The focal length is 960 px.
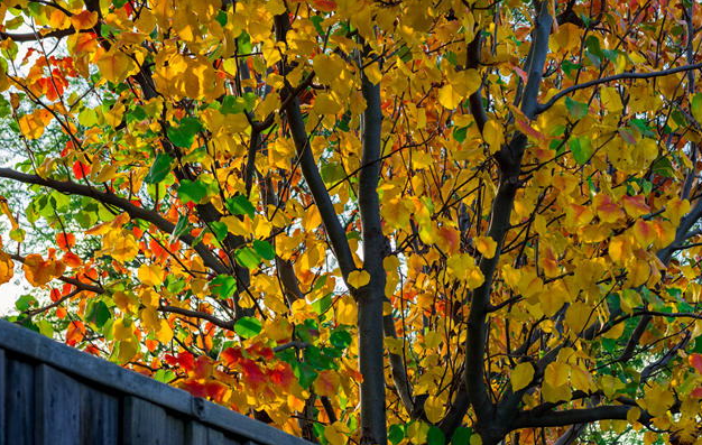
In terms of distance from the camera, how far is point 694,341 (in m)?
3.87

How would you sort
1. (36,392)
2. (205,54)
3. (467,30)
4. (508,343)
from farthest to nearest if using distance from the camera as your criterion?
(508,343)
(205,54)
(467,30)
(36,392)

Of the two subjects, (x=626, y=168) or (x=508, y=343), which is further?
(x=508, y=343)

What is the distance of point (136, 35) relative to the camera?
341 cm

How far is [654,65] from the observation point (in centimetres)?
403

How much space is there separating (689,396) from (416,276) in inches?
63.3

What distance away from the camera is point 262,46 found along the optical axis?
12.7 feet

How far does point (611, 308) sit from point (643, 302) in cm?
22

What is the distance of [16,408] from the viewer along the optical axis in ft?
5.46

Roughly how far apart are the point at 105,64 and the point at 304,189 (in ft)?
5.89

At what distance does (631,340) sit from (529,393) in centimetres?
50

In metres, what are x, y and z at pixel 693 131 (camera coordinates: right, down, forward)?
(1.28, -0.34, 3.52)

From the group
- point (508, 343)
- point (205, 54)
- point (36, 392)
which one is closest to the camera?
point (36, 392)

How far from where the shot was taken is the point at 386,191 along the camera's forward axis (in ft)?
12.5

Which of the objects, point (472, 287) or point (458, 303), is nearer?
point (472, 287)

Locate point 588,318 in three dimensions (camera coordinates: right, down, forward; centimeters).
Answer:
(83, 34, 332)

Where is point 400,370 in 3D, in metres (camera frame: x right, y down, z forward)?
(0.22, 0.64, 4.12)

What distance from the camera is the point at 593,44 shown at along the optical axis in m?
3.21

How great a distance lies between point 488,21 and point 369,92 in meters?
0.96

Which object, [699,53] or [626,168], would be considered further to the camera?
[699,53]

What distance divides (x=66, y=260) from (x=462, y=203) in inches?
74.7

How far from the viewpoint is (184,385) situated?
3.39m

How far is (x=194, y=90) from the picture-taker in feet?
10.7
